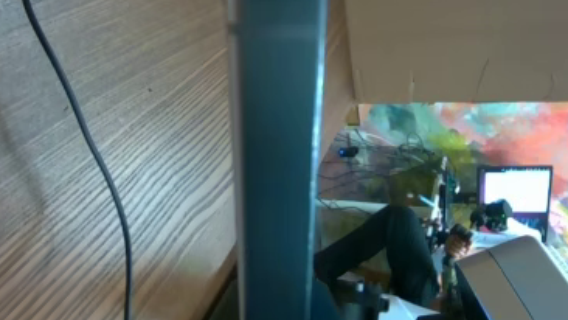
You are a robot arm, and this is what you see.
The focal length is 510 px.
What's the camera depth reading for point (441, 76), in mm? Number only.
864

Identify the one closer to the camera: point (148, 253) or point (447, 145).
point (148, 253)

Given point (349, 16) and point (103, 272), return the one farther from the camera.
point (349, 16)

